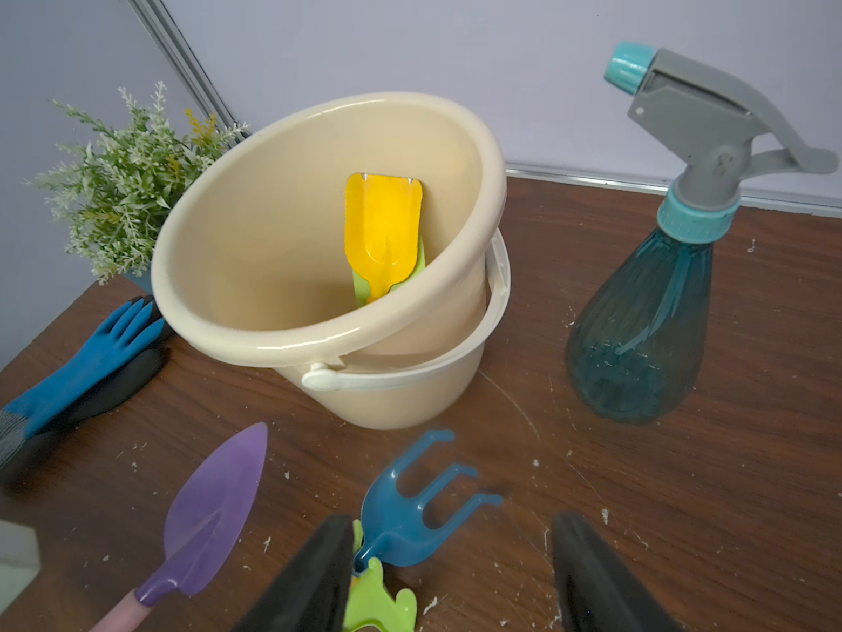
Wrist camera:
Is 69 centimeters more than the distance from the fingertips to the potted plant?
yes
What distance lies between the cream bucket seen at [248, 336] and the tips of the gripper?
13.3 centimeters
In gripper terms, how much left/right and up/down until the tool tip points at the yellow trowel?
left: 5.0 centimeters, then up: 1.0 centimeters
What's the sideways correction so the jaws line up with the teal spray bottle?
right: 12.4 centimeters
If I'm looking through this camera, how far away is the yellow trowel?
32.7 centimeters
